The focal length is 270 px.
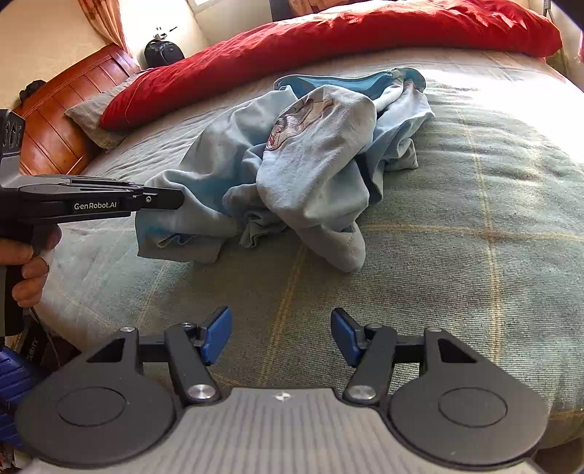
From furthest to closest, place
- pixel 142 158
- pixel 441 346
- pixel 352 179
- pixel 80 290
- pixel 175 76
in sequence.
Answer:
pixel 175 76 > pixel 142 158 > pixel 80 290 > pixel 352 179 > pixel 441 346

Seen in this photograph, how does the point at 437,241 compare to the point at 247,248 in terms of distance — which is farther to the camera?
the point at 247,248

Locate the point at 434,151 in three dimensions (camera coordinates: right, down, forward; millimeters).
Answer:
(164, -107, 246)

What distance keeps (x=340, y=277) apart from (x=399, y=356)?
12.0 cm

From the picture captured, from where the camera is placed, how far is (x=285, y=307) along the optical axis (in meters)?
0.206

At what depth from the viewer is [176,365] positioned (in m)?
0.068

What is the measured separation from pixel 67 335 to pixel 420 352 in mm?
469

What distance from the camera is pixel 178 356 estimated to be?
0.072 m

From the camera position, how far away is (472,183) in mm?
205

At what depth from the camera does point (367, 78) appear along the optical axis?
1.168 feet

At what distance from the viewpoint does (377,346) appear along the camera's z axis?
0.262 feet

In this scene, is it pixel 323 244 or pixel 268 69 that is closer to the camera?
pixel 323 244

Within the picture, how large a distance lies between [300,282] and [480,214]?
6.55 inches

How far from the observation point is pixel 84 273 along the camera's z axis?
1.218ft

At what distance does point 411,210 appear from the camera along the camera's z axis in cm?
21.3

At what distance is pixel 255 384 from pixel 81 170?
1.409m

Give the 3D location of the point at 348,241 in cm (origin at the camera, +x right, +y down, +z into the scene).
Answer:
(4.6, -0.6, 18.6)

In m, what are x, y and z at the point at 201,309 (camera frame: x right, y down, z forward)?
(-0.073, 0.053, 0.235)

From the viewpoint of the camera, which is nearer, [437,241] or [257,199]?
[437,241]

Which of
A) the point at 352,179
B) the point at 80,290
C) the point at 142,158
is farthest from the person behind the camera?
the point at 142,158

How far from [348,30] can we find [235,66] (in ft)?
1.160

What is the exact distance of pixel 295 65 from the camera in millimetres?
647

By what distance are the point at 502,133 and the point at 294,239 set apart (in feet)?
0.951
